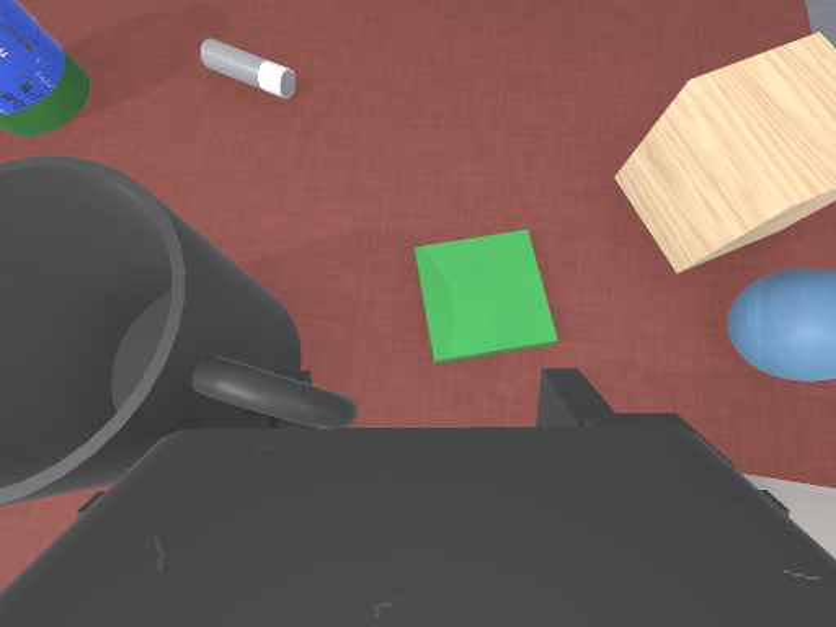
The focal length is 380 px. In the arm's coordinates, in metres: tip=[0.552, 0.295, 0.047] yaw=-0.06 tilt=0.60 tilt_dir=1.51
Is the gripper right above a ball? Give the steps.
Ball: pixel (787, 324)
Spot straight below the gripper: (425, 401)
Offset right in the image ≈ 0.127 m
Offset up in the image ≈ 0.024 m
Image right, in the arm's axes = (cos(yaw), sin(yaw)) = (cos(-0.06), sin(-0.06)) = (0.998, -0.060)
Image up, in the arm's axes = (-sin(yaw), cos(yaw)) = (0.060, 0.998)
Move = offset right × image right + offset up × image up = 0.127 × (0.998, -0.060) + 0.024 × (0.060, 0.998) = (0.128, 0.016) m
Goal = tip + move = (0.552, 0.295) + (0.128, 0.016) = (0.680, 0.311) m
Distance to move = √(0.128² + 0.016²) = 0.129 m
Lined up (within 0.02 m)? 0.129 ≥ 0.02, so no
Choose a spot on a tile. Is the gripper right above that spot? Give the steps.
Tile: pixel (484, 296)
Spot straight below the gripper: (425, 401)
Offset right in the image ≈ 0.025 m
Offset up in the image ≈ 0.044 m
Image right, in the arm's axes = (cos(yaw), sin(yaw)) = (cos(-0.06), sin(-0.06)) = (0.998, -0.060)
Image up, in the arm's axes = (-sin(yaw), cos(yaw)) = (0.060, 0.998)
Move = offset right × image right + offset up × image up = 0.025 × (0.998, -0.060) + 0.044 × (0.060, 0.998) = (0.028, 0.042) m
Goal = tip + move = (0.552, 0.295) + (0.028, 0.042) = (0.580, 0.337) m
Distance to move = √(0.028² + 0.042²) = 0.050 m
Lined up (within 0.02 m)? 0.050 ≥ 0.02, so no
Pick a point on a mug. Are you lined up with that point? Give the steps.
Mug: pixel (113, 324)
Spot straight below the gripper: (425, 401)
Offset right in the image ≈ -0.132 m
Offset up in the image ≈ 0.031 m
Image right, in the arm's axes = (cos(yaw), sin(yaw)) = (cos(-0.06), sin(-0.06)) = (0.998, -0.060)
Image up, in the arm's axes = (-sin(yaw), cos(yaw)) = (0.060, 0.998)
Move = offset right × image right + offset up × image up = -0.132 × (0.998, -0.060) + 0.031 × (0.060, 0.998) = (-0.130, 0.039) m
Goal = tip + move = (0.552, 0.295) + (-0.130, 0.039) = (0.422, 0.334) m
Distance to move = √((-0.130)² + 0.039²) = 0.136 m
Lined up (within 0.02 m)? 0.136 ≥ 0.02, so no
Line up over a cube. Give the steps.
Cube: pixel (738, 154)
Spot straight below the gripper: (425, 401)
Offset right in the image ≈ 0.107 m
Offset up in the image ≈ 0.079 m
Image right, in the arm's axes = (cos(yaw), sin(yaw)) = (cos(-0.06), sin(-0.06)) = (0.998, -0.060)
Image up, in the arm's axes = (-sin(yaw), cos(yaw)) = (0.060, 0.998)
Move = offset right × image right + offset up × image up = 0.107 × (0.998, -0.060) + 0.079 × (0.060, 0.998) = (0.112, 0.072) m
Goal = tip + move = (0.552, 0.295) + (0.112, 0.072) = (0.664, 0.367) m
Distance to move = √(0.112² + 0.072²) = 0.133 m
Lined up already (within 0.02 m)? 0.133 ≥ 0.02, so no
